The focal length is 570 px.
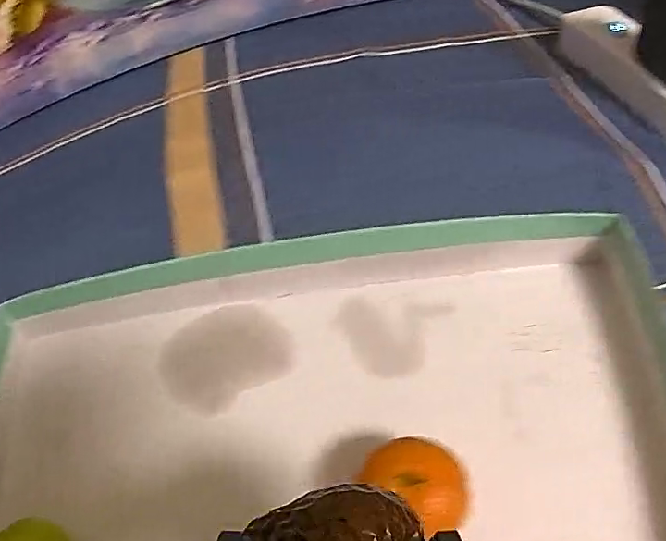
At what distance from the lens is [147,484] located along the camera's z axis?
0.20 m

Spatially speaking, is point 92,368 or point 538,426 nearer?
point 538,426

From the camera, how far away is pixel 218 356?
0.23 metres

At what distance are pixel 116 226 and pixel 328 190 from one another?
116 millimetres

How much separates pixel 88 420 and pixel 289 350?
0.10 meters

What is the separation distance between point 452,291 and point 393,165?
82 millimetres

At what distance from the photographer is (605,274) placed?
228mm

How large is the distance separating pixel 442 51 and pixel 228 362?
25.0 centimetres

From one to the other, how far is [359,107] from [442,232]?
0.412ft

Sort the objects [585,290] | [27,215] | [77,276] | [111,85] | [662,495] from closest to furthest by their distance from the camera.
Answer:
[662,495], [585,290], [77,276], [27,215], [111,85]

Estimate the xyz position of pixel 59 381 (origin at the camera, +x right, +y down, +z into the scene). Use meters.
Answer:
(-0.128, 0.047, 0.241)

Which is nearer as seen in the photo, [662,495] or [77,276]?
[662,495]

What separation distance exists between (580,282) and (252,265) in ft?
0.46

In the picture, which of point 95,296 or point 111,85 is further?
point 111,85

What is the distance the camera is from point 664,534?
16.3cm

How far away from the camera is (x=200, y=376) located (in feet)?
0.76

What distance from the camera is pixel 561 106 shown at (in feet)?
1.01

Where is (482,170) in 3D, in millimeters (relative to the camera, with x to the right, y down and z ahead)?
(74, -53, 278)

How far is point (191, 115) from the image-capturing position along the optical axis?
34.1 centimetres

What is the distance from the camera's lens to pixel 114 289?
9.49 inches

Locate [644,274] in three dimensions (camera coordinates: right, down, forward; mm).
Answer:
(122, -4, 200)

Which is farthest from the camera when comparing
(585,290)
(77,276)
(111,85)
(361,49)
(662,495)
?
(111,85)

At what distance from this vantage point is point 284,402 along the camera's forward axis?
0.715ft
